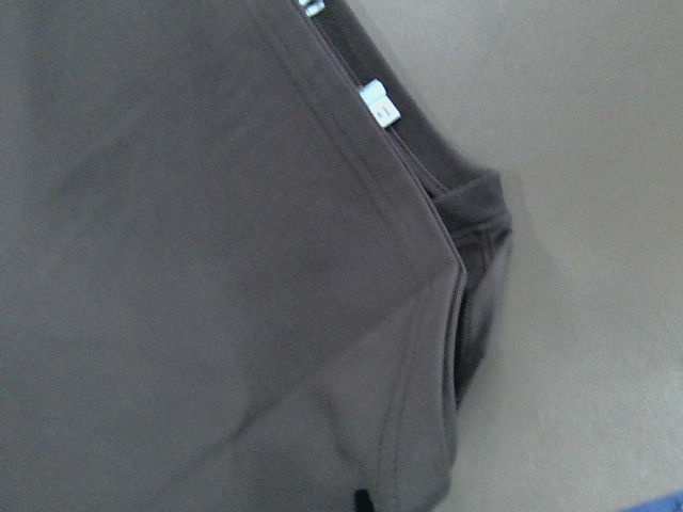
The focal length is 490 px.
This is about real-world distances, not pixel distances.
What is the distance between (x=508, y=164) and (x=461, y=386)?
103 millimetres

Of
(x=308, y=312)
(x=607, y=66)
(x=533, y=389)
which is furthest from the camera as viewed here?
(x=308, y=312)

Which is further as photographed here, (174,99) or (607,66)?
(174,99)

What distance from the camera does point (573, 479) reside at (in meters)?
0.227

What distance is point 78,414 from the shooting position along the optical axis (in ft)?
0.939

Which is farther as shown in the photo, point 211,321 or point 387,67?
point 211,321

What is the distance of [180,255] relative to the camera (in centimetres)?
26.4

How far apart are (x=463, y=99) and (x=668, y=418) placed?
0.547ft

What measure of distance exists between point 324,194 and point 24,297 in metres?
0.189

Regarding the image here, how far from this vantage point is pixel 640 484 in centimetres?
22.2

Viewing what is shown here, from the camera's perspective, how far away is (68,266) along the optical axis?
0.911 feet

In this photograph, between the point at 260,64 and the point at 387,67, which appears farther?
the point at 260,64

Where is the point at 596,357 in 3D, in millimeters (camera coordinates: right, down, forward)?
(112, 46, 218)

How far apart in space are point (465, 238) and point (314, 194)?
0.247ft

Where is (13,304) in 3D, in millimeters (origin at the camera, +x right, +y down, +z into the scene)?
(-191, 29, 286)

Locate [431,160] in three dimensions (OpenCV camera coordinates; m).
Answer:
(0.040, -0.042, 0.222)

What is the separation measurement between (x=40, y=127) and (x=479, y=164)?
23.6 cm

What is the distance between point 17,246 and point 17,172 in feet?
0.139

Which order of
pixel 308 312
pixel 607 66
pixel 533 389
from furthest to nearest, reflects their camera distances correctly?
1. pixel 308 312
2. pixel 533 389
3. pixel 607 66

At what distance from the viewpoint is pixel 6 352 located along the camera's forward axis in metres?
0.289

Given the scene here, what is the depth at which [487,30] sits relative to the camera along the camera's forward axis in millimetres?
211

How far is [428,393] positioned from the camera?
0.220 m

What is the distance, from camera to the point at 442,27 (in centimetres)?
21.4
